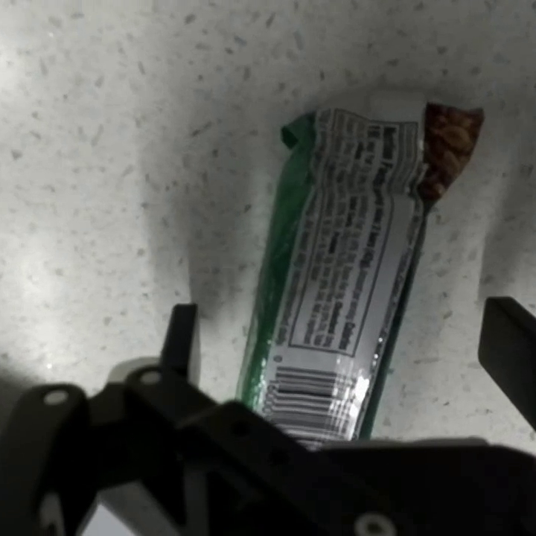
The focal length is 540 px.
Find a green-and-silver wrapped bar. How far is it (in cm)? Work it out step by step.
Location: (334, 276)
Edge pixels: (269, 233), (409, 284)
Span in the image = √((409 − 269)² + (284 − 233)²) = 149 px
True span ≈ 4.1 cm
Depth = focal length × true span / span in the image = 540 × 4.1 / 149 = 14.9 cm
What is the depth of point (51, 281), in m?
0.166
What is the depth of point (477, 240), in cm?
17.0
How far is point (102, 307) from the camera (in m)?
0.169
